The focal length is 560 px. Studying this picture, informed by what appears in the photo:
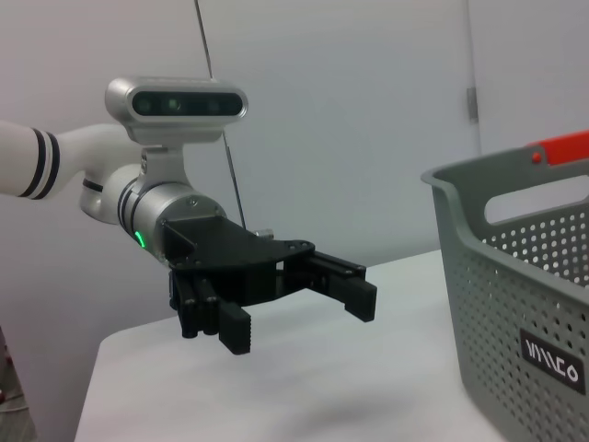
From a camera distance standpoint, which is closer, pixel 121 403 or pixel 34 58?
pixel 121 403

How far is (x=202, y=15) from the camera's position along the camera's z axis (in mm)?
736

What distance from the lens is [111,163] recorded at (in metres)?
0.479

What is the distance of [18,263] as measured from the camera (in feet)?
2.622

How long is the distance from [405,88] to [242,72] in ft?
0.762

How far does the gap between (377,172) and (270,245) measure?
0.488 m

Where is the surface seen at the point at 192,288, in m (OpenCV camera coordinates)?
(-0.064, 0.038, 0.333)

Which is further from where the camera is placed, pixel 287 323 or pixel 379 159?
pixel 379 159

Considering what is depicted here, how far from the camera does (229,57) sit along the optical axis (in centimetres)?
75.5

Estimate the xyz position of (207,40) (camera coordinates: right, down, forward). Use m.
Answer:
(-0.123, -0.245, 0.746)

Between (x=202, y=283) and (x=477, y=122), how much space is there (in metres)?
0.616

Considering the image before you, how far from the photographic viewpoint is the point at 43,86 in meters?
0.734

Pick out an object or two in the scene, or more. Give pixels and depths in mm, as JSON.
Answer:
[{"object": "white table", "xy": [304, 388], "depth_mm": 536}, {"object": "black label", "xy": [552, 362], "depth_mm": 329}, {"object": "storage bin", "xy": [515, 286], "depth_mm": 349}, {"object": "red clip", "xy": [561, 146], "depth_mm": 502}]

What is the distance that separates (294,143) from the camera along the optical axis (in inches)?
31.54

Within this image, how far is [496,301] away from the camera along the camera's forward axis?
1.243 feet

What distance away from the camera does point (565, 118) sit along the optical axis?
670 millimetres

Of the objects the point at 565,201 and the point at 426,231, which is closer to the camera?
the point at 565,201

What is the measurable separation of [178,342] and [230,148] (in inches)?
10.89
